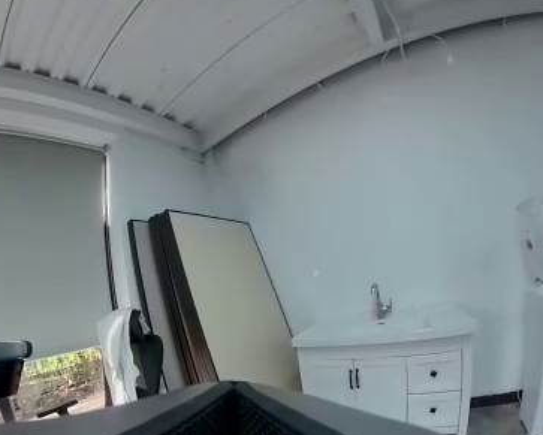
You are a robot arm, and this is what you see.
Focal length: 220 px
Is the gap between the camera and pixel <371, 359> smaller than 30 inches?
no
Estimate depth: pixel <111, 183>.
The camera is 166.0 centimeters from pixel <111, 183>.
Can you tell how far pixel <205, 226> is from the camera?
Close to 169.1 centimeters.
